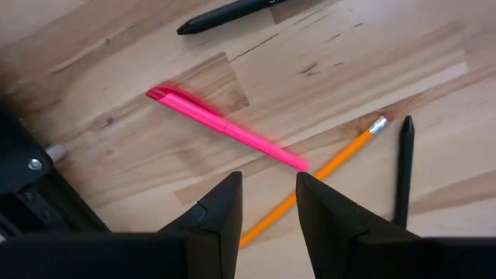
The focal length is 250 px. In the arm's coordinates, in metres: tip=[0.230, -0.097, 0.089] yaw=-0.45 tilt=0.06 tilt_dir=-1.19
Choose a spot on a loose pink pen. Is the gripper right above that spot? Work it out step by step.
Loose pink pen: at (225, 127)
Going straight down, the gripper lands at: (258, 120)
Error right in the picture ≈ -0.026 m
Error up in the picture ≈ -0.004 m
Picture right, in the arm's axes = (cos(yaw), sin(yaw)) = (cos(-0.45), sin(-0.45)) = (0.900, -0.435)
Picture up, in the arm's axes = (-sin(yaw), cos(yaw)) = (0.435, 0.900)
Move = error right × picture right + error up × picture up = -0.026 × (0.900, -0.435) + (-0.004) × (0.435, 0.900) = (-0.025, 0.008) m
New position = tip + move = (0.230, -0.097) + (-0.025, 0.008) = (0.205, -0.089) m
Length of the move = √((-0.025)² + 0.008²) = 0.026 m
Lined up (within 0.02 m)? 0.026 ≥ 0.02, so no
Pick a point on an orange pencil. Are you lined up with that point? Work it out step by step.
Orange pencil: at (325, 174)
Going straight down, the gripper lands at: (258, 120)
Error right in the picture ≈ 0.057 m
Error up in the picture ≈ -0.047 m
Picture right, in the arm's axes = (cos(yaw), sin(yaw)) = (cos(-0.45), sin(-0.45)) = (0.900, -0.435)
Picture up, in the arm's axes = (-sin(yaw), cos(yaw)) = (0.435, 0.900)
Move = error right × picture right + error up × picture up = 0.057 × (0.900, -0.435) + (-0.047) × (0.435, 0.900) = (0.031, -0.067) m
New position = tip + move = (0.230, -0.097) + (0.031, -0.067) = (0.261, -0.164) m
Length of the move = √(0.031² + (-0.067)²) = 0.074 m
Lined up (within 0.02 m)? 0.074 ≥ 0.02, so no
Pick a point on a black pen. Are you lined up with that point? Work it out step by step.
Black pen: at (403, 167)
Going straight down, the gripper lands at: (258, 120)
Error right in the picture ≈ 0.120 m
Error up in the picture ≈ -0.039 m
Picture right, in the arm's axes = (cos(yaw), sin(yaw)) = (cos(-0.45), sin(-0.45)) = (0.900, -0.435)
Picture up, in the arm's axes = (-sin(yaw), cos(yaw)) = (0.435, 0.900)
Move = error right × picture right + error up × picture up = 0.120 × (0.900, -0.435) + (-0.039) × (0.435, 0.900) = (0.091, -0.087) m
New position = tip + move = (0.230, -0.097) + (0.091, -0.087) = (0.321, -0.184) m
Length of the move = √(0.091² + (-0.087)²) = 0.126 m
Lined up (within 0.02 m)? 0.126 ≥ 0.02, so no
